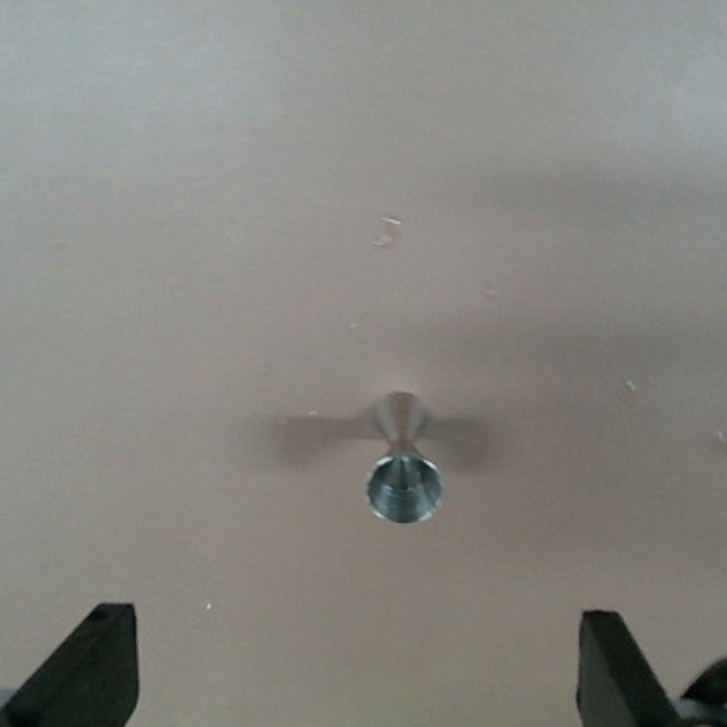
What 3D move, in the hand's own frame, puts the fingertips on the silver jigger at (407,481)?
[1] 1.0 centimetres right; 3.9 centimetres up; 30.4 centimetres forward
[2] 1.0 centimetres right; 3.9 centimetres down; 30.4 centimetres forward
[2] 1.0 centimetres right; 3.9 centimetres down; 30.4 centimetres forward
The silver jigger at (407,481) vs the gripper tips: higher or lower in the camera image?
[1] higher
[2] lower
[1] higher
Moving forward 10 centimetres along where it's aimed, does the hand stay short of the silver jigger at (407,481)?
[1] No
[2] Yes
[2] Yes
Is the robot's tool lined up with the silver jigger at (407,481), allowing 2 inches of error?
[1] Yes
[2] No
[1] Yes
